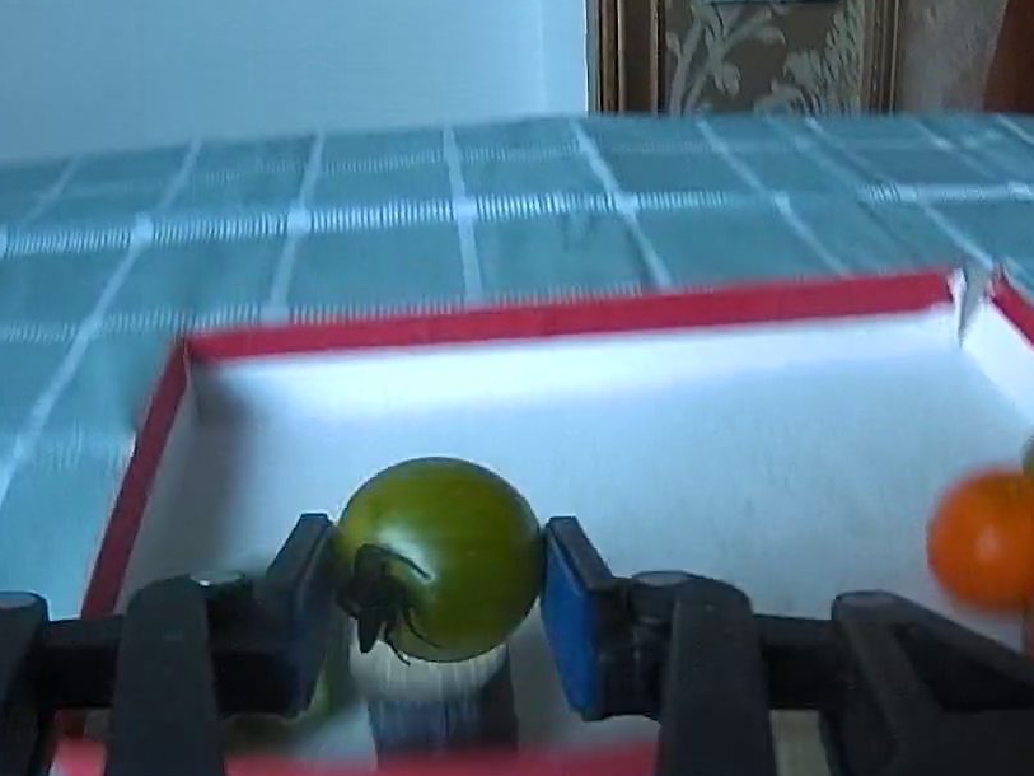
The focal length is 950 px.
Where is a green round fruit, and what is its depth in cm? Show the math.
Location: (438, 542)
Edge pixels: (439, 458), (439, 660)
Size in the image = 660 - 458 = 202 px
Physical size ≈ 3.0 cm
Distance from the camera = focal length * physical size / size in the image = 950 * 3.0 / 202 = 14.1 cm
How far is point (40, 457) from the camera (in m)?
0.33
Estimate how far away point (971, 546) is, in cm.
22.2
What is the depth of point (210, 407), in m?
0.34
